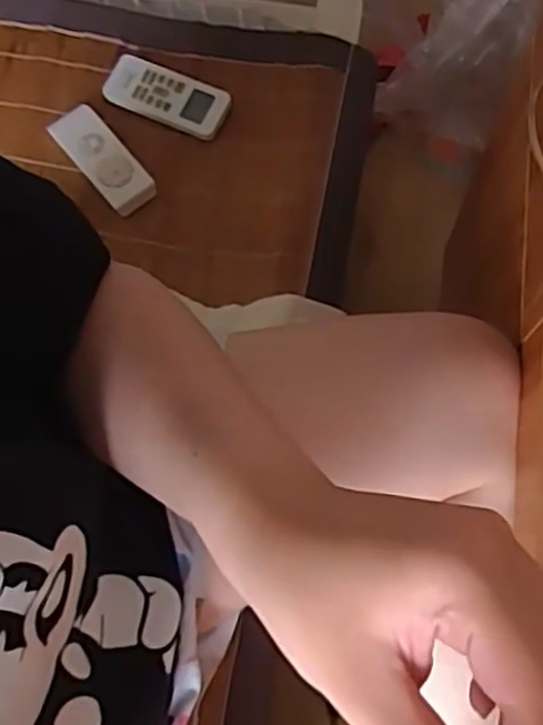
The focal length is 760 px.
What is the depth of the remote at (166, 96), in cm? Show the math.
Edges: (109, 74), (224, 119)
Physical span: about 13.0 cm
Apparent span = sqrt((224 - 109)^2 + (119 - 74)^2) = 123 px
Distance from the camera = focal length * physical span / apparent span = 760 * 13.0 / 123 = 80.3 cm
